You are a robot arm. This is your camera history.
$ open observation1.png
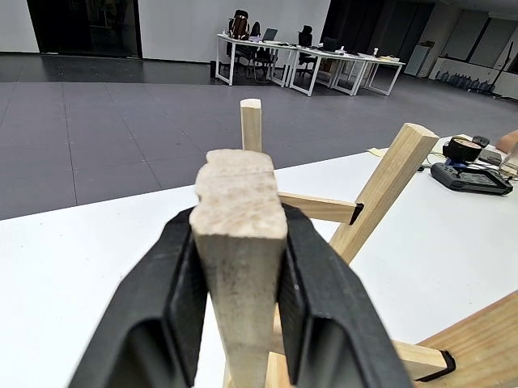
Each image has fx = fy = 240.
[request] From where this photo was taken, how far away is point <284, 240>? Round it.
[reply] 6cm
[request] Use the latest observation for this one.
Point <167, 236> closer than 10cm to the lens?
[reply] yes
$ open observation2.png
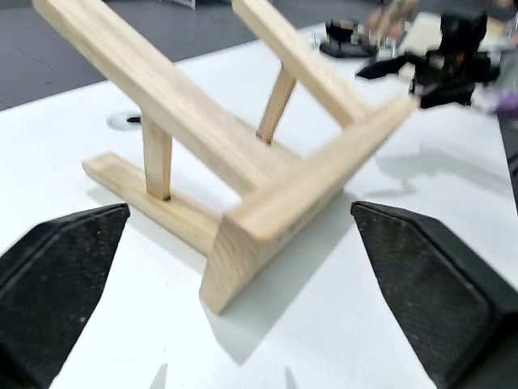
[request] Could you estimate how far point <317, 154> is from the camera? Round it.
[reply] 18cm
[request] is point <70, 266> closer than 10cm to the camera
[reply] yes
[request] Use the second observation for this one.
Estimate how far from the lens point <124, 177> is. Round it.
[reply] 28cm
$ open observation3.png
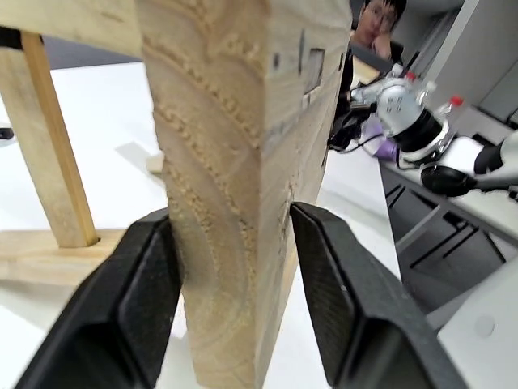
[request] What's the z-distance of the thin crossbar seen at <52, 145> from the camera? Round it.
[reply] 15cm
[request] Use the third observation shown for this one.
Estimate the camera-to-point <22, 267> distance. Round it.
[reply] 20cm
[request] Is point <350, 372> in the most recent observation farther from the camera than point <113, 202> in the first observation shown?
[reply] no
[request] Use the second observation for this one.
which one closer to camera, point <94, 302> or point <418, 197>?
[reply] point <94, 302>
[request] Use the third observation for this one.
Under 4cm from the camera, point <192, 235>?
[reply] no
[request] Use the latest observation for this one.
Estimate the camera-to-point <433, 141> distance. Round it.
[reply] 40cm
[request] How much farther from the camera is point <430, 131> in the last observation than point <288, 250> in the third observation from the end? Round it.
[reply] 33cm
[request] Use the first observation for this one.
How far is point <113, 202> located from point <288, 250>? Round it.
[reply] 46cm
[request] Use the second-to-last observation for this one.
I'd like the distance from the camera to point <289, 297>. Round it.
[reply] 23cm
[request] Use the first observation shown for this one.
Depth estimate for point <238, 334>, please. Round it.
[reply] 9cm
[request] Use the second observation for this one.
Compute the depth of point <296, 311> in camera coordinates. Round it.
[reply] 22cm
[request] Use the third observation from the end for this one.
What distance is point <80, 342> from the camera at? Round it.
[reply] 26cm
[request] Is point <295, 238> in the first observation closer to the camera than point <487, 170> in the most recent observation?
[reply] yes
